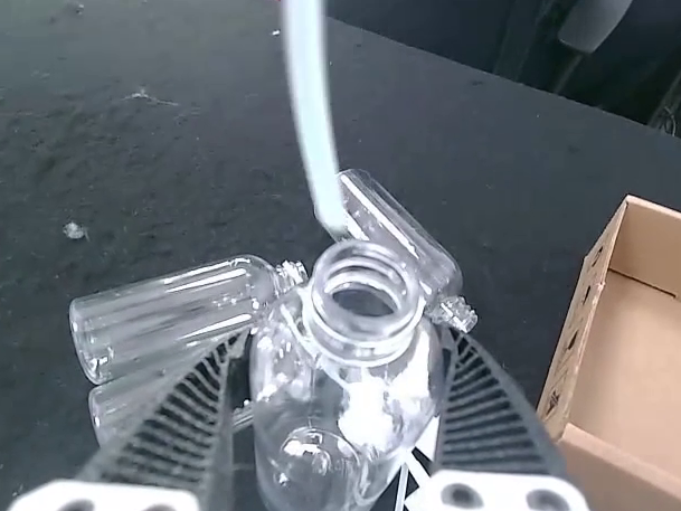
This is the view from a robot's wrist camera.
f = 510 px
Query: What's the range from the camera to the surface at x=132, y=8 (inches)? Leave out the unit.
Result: 17.2
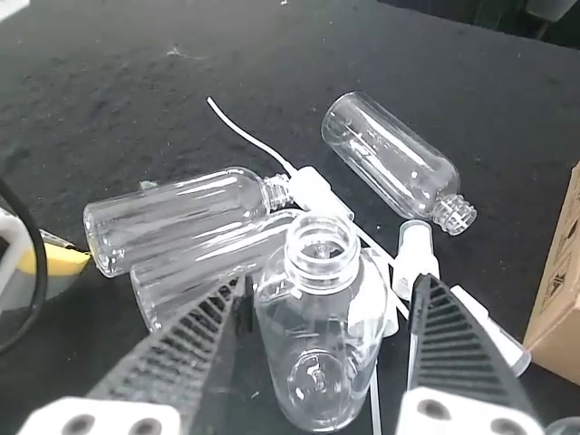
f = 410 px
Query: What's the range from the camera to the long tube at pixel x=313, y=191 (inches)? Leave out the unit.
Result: 9.2
